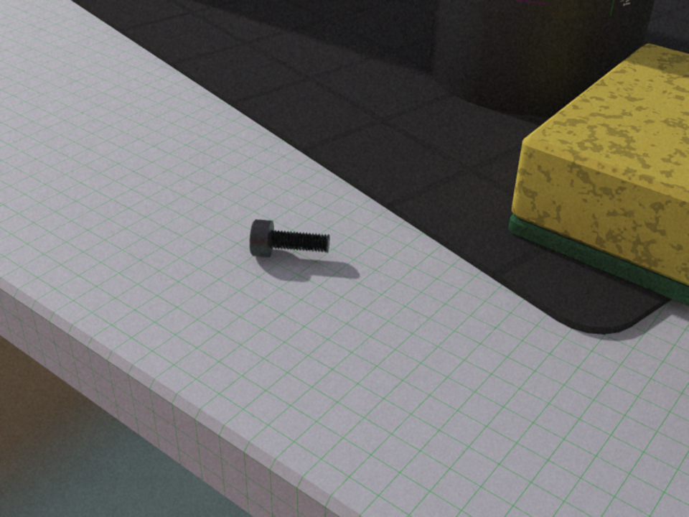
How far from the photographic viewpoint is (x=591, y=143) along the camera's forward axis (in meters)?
0.250

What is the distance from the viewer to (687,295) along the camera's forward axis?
242mm

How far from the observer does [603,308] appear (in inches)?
9.57

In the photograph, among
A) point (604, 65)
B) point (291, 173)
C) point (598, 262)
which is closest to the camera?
point (598, 262)

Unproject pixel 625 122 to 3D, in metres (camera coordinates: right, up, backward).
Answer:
(0.085, 0.041, -0.260)

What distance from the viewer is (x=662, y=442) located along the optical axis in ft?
0.678

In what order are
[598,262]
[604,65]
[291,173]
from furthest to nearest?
[604,65], [291,173], [598,262]

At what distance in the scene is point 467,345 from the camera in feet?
0.765

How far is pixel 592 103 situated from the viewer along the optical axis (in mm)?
271

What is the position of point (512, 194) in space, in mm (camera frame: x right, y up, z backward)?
(57, 22, -290)

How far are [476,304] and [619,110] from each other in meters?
0.078

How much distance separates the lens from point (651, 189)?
234 millimetres

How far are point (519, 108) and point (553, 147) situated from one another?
93 mm

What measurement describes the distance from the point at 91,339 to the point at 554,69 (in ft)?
0.650

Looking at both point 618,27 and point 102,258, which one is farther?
point 618,27

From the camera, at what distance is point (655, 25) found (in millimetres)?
417

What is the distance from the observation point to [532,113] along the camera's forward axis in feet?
1.103

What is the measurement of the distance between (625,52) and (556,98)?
0.032 metres

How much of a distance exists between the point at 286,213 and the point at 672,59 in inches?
5.73

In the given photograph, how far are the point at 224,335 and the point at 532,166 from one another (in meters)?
0.103

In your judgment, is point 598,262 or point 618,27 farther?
point 618,27

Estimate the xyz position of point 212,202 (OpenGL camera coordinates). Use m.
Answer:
(-0.045, 0.019, -0.288)

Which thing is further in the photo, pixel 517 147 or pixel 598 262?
pixel 517 147
